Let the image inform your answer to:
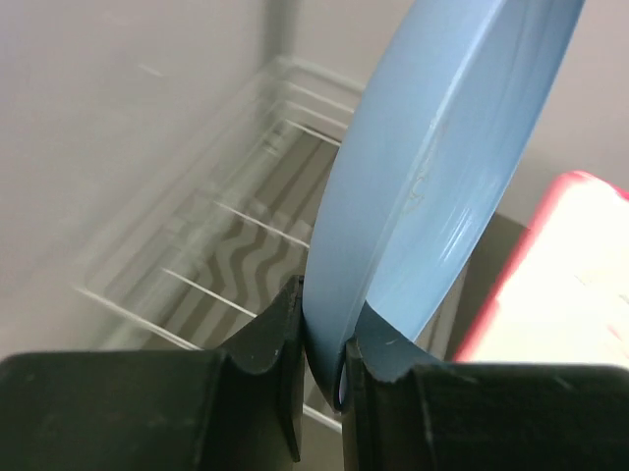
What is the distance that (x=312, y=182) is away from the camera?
0.548 meters

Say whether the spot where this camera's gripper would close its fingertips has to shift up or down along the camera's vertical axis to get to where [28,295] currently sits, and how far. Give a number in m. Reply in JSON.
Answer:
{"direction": "down", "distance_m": 0.033}

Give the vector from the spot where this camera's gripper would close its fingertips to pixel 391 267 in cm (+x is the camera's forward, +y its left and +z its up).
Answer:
(3.1, -3.3, 0.4)

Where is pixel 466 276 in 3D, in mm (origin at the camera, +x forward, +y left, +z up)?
(509, -195, -53)

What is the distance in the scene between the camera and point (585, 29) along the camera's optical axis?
1.252 feet

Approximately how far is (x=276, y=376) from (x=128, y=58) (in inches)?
13.06

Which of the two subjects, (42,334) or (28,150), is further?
(42,334)

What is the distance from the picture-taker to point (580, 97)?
43.0 centimetres

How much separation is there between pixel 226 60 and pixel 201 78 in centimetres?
4.5

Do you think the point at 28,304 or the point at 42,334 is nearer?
the point at 28,304

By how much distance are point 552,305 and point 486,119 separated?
0.797 ft

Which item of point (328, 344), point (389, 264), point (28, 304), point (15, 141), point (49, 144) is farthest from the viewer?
point (28, 304)

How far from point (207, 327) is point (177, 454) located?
40.6 cm

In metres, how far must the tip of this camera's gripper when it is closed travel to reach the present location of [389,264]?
0.041

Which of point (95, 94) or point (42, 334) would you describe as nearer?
point (95, 94)

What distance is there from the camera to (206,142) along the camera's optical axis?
47.2cm

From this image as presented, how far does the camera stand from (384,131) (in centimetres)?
7.8

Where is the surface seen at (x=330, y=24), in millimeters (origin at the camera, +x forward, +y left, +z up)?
(489, -14, 273)

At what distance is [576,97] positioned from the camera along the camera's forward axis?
0.432 m

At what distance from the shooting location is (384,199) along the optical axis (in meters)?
0.074

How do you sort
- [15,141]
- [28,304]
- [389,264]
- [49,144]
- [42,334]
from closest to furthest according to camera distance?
[389,264]
[15,141]
[49,144]
[28,304]
[42,334]

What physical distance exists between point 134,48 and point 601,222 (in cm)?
43.0

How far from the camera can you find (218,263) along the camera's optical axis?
1.500ft

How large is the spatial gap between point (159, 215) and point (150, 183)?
0.039 meters

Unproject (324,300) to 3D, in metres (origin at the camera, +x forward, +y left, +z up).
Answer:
(0.092, -0.001, -0.015)

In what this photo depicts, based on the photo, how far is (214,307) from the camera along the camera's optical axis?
0.425 m

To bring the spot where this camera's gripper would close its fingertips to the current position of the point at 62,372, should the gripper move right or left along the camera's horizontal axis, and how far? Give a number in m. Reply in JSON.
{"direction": "left", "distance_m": 0.024}
